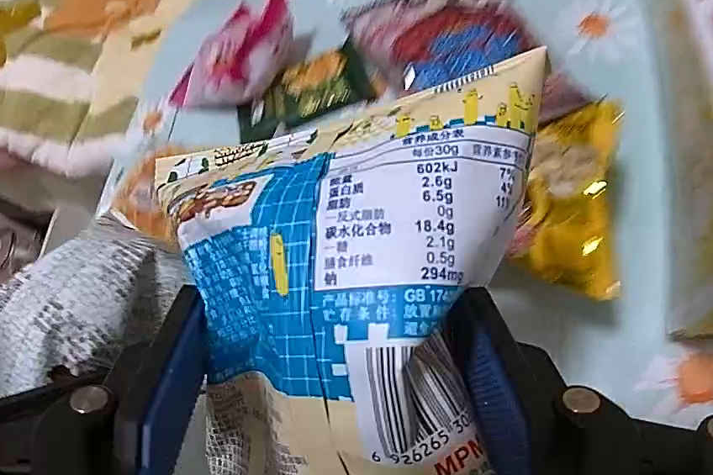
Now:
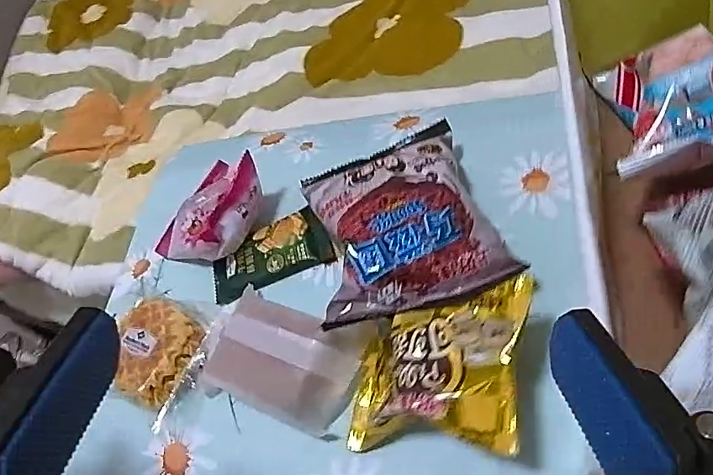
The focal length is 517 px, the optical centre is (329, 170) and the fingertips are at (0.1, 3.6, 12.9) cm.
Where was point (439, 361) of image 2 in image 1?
[521, 187]
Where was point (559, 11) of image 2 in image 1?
out of view
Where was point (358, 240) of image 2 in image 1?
[418, 60]
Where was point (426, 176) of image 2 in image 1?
[484, 7]
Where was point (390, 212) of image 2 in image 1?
[449, 36]
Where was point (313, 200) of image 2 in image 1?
[357, 29]
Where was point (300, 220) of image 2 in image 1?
[338, 57]
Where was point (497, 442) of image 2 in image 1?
[591, 282]
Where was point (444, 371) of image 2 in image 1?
[527, 200]
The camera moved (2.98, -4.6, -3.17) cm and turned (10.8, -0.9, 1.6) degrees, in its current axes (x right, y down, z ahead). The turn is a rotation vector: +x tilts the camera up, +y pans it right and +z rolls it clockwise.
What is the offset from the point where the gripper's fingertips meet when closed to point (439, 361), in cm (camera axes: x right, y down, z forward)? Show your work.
Match in image 1: (521, 187)
Lens distortion: large, but it mostly cancels out here
With the camera's turn undone = (521, 187) rotated by (-10.8, 0.9, -1.6) degrees = (537, 281)
Parallax in x = 537 − 439 = 98 px
Pixels from centre = 537 − 329 = 208 px
Depth = (focal length × move right − pixels from centre × move ahead) / parallax = (517 × 2.98 − 208 × (-3.17)) / 98 = (1540.66 − (-659.36)) / 98 = 2200.02 / 98 = 22.4 cm
Right of the camera ≈ 5.1 cm
Down from the camera ≈ 8.8 cm
From the fingertips = (right, down, depth) − fingertips = (5.1, 8.8, 22.4) − (0.1, 3.6, 12.9) = (5.0, 5.2, 9.5) cm
Would the fingertips close on that exact spot? no
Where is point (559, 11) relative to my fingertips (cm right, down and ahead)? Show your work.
Match in image 1: out of view, so can't triangulate
Estimated depth ≈ 22.6 cm
Right of the camera ≈ 11.2 cm
Down from the camera ≈ -7.8 cm
From the fingertips = (right, down, depth) − fingertips = (11.2, -7.8, 22.6) − (0.1, 3.6, 12.9) = (11.1, -11.4, 9.7) cm
Would the fingertips close on that exact spot? no
